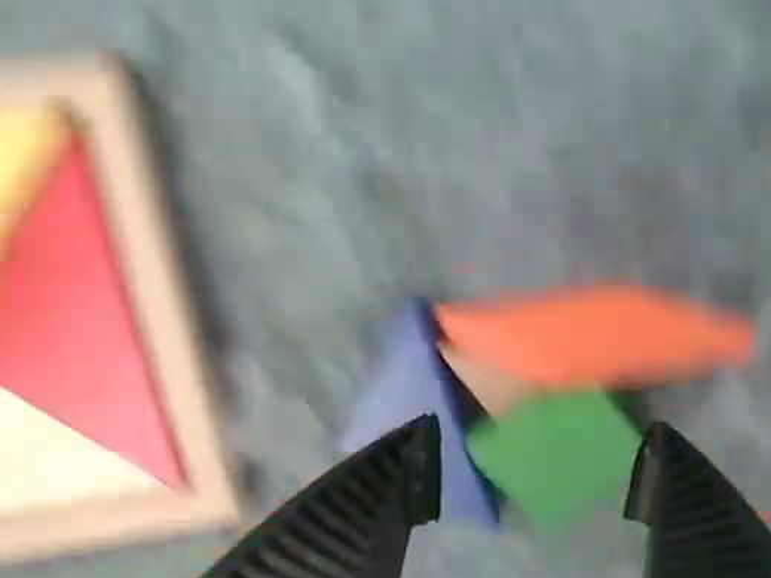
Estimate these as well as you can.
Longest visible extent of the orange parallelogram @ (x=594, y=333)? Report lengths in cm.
7.2 centimeters.
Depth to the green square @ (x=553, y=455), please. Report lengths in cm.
16.6 centimeters.
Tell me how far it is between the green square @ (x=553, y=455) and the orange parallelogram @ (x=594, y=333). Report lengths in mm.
32 millimeters.
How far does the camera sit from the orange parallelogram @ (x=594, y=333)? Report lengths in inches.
6.3 inches.
